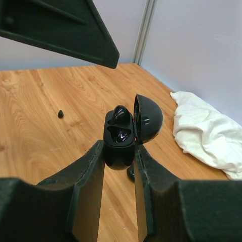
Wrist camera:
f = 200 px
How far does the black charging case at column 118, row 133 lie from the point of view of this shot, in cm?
12.8 centimetres.
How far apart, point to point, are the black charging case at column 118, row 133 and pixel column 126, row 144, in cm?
I get 1.2 centimetres.
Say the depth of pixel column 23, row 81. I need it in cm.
61.1 centimetres.
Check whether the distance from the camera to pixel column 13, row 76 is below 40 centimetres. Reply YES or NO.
NO
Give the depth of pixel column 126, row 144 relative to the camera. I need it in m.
Roughly 0.118 metres from the viewpoint.
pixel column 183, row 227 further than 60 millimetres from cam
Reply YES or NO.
NO
